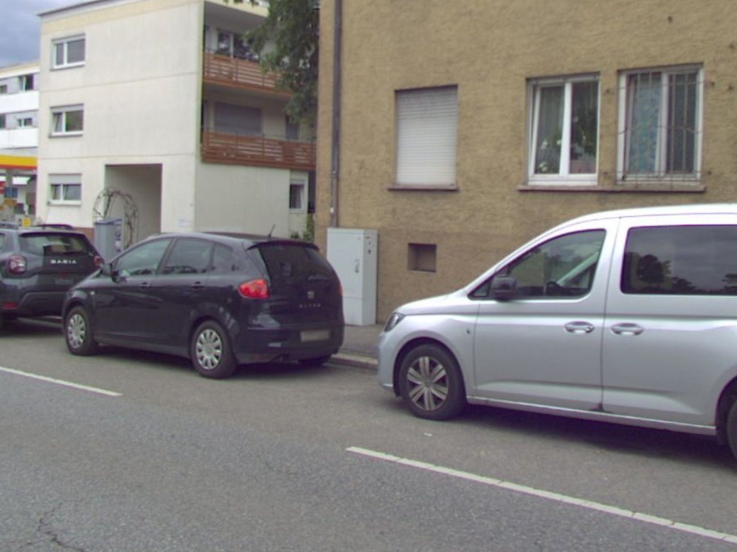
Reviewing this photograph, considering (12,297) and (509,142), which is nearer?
(509,142)

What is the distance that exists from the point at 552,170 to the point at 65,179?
88.1ft

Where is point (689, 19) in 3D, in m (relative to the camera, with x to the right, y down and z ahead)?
(3.73, -2.89, 9.61)

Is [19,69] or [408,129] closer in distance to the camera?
[408,129]

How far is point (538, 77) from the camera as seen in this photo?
35.9 feet

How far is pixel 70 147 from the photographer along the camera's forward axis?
3324 centimetres

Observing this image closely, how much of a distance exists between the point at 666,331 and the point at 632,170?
16.2 feet

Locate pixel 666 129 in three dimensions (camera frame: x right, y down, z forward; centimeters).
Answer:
(357, -172, 1005)

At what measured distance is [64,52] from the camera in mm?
33448

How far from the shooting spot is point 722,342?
5548 mm

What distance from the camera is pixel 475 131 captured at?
457 inches

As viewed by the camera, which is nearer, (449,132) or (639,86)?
(639,86)

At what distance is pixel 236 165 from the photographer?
29.7 m

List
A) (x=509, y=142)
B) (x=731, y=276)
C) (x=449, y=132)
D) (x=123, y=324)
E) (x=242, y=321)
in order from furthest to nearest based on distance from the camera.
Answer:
1. (x=449, y=132)
2. (x=509, y=142)
3. (x=123, y=324)
4. (x=242, y=321)
5. (x=731, y=276)

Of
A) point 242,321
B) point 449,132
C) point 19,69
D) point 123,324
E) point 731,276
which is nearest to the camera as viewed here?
point 731,276

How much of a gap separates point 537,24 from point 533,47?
295mm

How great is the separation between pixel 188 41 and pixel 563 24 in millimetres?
20312

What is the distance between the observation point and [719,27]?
9.41 meters

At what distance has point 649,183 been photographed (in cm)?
1015

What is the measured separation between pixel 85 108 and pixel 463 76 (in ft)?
80.0

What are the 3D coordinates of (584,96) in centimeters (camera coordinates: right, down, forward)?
(285, -231, 1105)

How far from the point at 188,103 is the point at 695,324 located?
2509 centimetres

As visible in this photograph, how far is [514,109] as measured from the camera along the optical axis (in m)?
11.2
